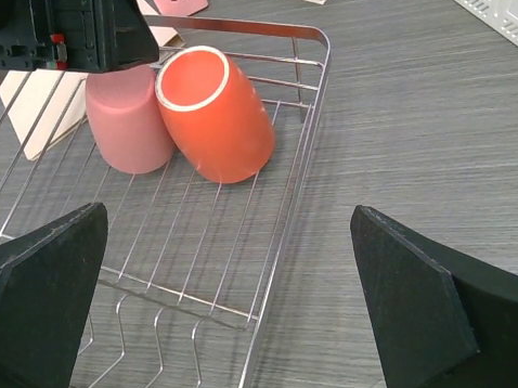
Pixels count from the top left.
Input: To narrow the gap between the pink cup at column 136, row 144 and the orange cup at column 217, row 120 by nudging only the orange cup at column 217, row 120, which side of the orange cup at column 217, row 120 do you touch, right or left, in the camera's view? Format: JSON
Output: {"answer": "right"}
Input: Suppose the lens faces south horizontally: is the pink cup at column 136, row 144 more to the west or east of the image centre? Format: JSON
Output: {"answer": "east"}
